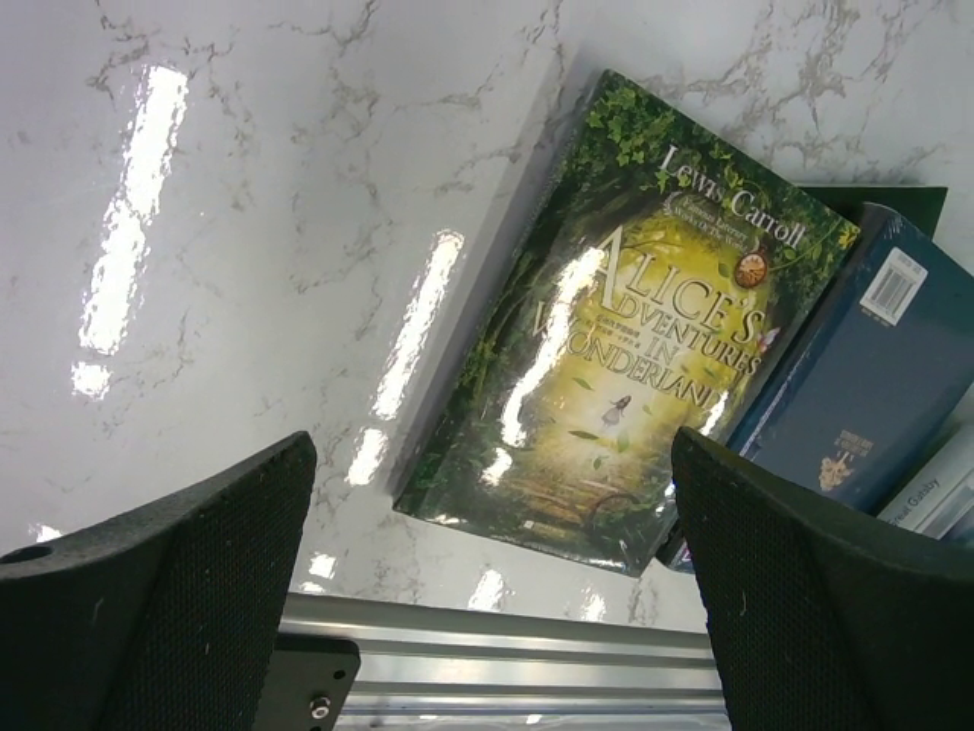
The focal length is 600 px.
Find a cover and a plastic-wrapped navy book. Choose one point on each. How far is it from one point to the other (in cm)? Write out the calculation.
Cover: pixel (674, 262), depth ≈ 26.7 cm
Plastic-wrapped navy book: pixel (877, 369), depth ≈ 32.3 cm
Difference across the image ≈ 13.7 cm
Depth difference = 32.3 − 26.7 = 5.6 cm
Total distance = √(difference across the image² + depth difference²) = √(13.7² + 5.6²) = 14.8 cm
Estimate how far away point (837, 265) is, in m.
0.29
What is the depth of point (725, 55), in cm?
26.9
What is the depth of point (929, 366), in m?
0.34
